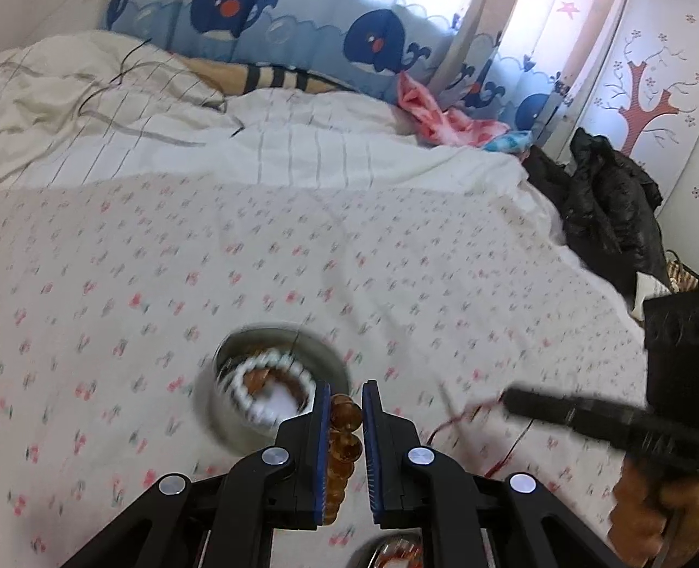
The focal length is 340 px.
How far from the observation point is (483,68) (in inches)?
35.11

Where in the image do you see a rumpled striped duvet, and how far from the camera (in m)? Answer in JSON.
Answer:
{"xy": [125, 115], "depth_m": 0.491}

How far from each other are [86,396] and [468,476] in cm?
24.5

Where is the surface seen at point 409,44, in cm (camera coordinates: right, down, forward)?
(19.8, -79.0, 88.7)

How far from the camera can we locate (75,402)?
0.17 meters

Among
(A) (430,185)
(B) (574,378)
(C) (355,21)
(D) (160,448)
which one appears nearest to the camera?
(D) (160,448)

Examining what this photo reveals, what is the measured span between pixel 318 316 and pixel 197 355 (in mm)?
129

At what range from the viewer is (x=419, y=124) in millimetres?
886

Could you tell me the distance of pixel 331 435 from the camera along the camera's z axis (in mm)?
107

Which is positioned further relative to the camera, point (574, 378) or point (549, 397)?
point (574, 378)

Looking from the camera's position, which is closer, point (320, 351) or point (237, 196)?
point (320, 351)

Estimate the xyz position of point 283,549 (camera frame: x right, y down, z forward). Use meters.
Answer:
(-0.041, 0.164, 0.158)

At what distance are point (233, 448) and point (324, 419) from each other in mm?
146

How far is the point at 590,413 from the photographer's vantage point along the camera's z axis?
0.426 ft

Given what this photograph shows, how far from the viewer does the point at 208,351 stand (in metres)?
0.26

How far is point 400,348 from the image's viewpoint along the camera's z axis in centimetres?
32.3

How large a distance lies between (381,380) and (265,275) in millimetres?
164

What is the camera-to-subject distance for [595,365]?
42.8 cm
